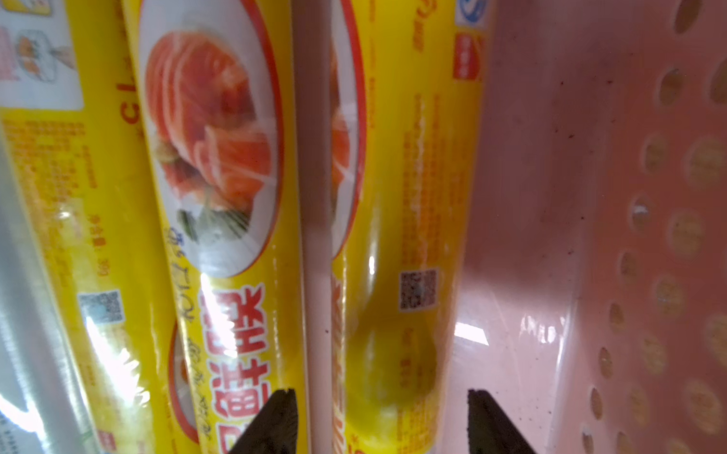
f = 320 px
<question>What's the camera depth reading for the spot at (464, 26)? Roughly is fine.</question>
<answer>It's roughly 7 centimeters from the lens.</answer>
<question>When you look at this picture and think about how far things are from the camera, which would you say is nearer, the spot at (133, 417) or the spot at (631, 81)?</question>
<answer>The spot at (631, 81).</answer>
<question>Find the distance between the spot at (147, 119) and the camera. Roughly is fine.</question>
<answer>The depth is 9 centimeters.</answer>
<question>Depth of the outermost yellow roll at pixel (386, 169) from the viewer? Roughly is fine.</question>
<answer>It's roughly 7 centimeters from the lens.</answer>
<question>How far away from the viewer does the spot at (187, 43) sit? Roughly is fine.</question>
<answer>It's about 8 centimeters away.</answer>
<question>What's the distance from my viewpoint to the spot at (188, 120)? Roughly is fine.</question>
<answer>About 8 centimeters from the camera.</answer>
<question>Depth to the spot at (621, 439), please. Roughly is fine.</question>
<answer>Roughly 9 centimeters from the viewpoint.</answer>
